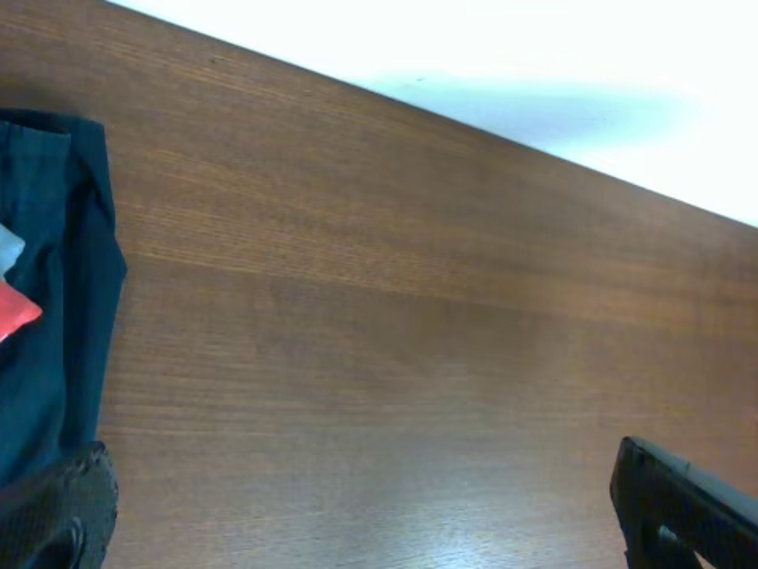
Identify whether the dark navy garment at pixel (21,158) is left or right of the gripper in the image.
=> Left
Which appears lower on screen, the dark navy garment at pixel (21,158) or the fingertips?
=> The fingertips
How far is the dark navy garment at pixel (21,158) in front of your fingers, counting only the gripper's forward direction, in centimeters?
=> 16.3 cm
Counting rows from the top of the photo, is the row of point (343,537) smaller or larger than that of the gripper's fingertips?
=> Larger
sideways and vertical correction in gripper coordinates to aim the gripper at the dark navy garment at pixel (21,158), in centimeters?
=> 15.9 cm to the left / 2.2 cm up
